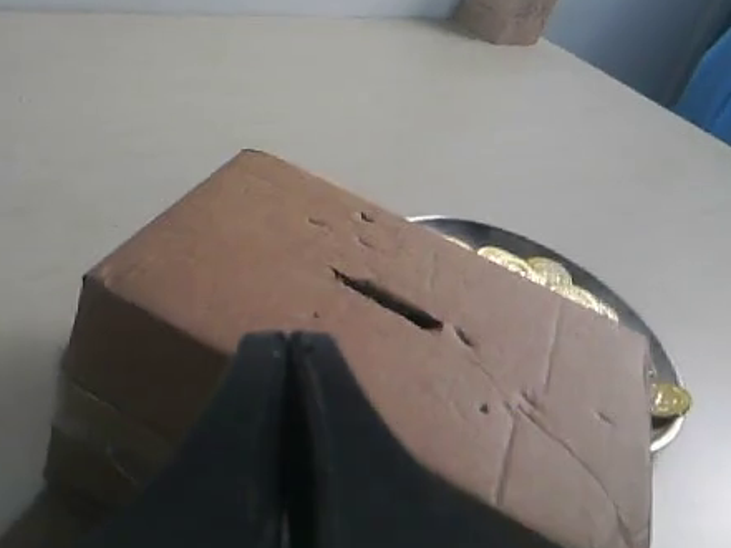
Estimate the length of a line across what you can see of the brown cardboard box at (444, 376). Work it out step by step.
Physical size ≈ 19.3 cm
Endpoints: (87, 276), (649, 434)
Size in pixels = √((649 - 87)² + (434 - 276)²) = 584 px
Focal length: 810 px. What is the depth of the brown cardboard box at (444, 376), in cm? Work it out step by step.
Distance = focal length · physical size / size in pixels = 810 · 19.3 / 584 = 26.8 cm
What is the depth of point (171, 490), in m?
0.075
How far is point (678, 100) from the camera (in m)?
1.612
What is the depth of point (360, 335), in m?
0.274
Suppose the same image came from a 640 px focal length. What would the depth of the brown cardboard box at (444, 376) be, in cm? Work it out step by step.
Distance = focal length · physical size / size in pixels = 640 · 19.3 / 584 = 21.2 cm
